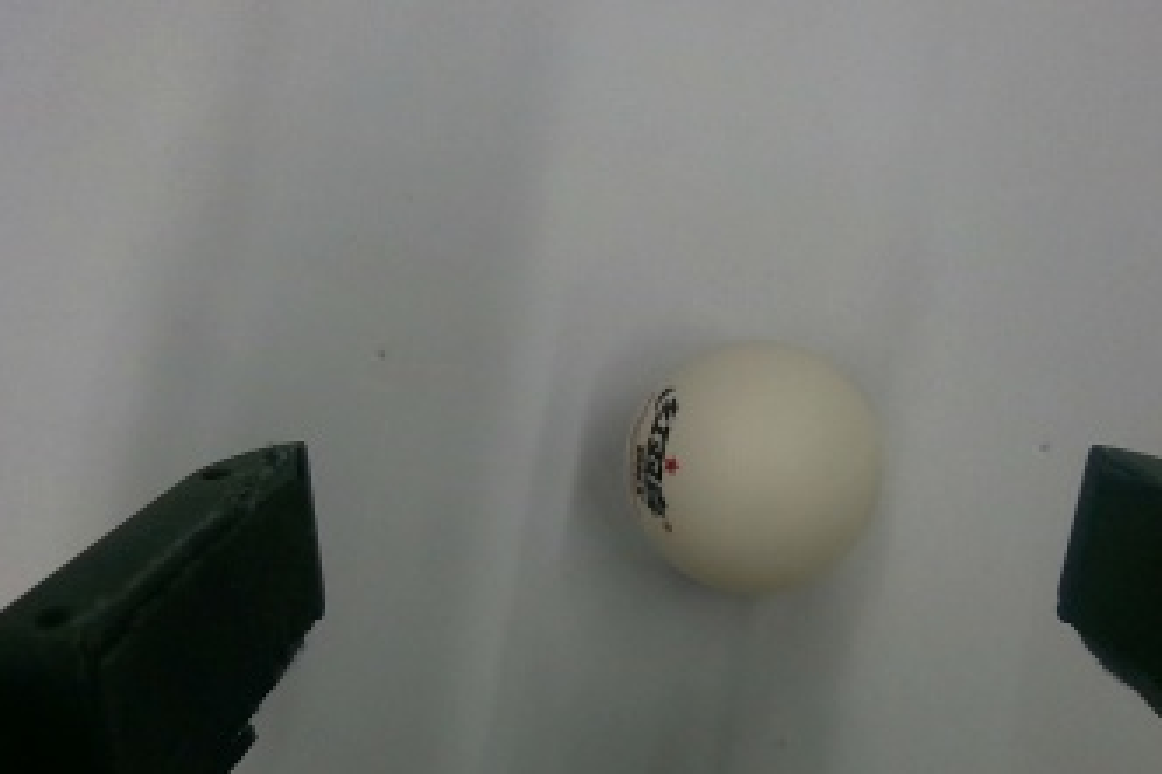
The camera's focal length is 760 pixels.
the white ball near <754, 446> measured width	36 millimetres
